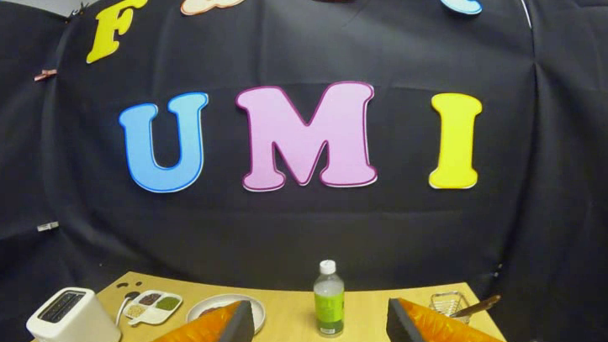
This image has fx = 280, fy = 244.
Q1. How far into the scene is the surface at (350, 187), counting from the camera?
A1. About 72.8 cm.

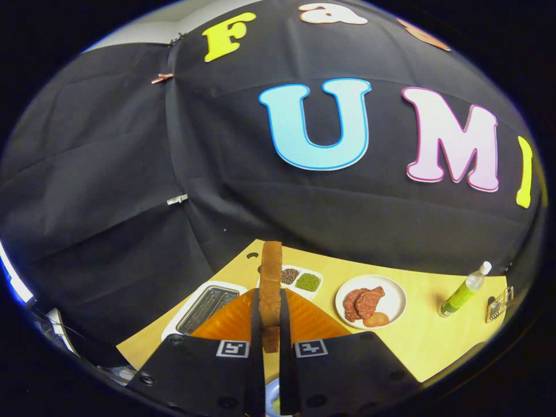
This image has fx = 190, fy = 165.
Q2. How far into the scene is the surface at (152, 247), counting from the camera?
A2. About 73.5 cm.

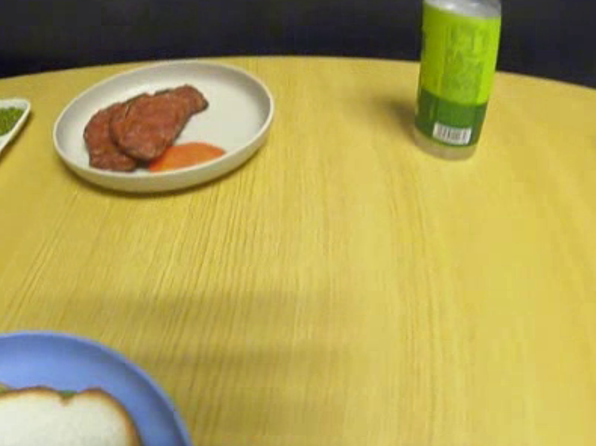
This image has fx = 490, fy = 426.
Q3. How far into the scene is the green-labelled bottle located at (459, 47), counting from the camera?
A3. About 33.4 cm.

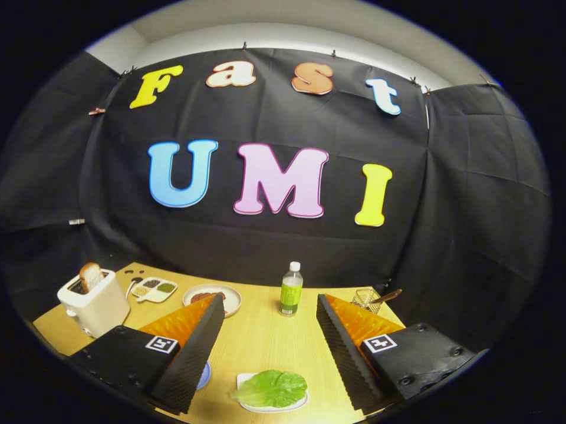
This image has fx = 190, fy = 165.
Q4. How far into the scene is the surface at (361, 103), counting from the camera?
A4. About 76.4 cm.

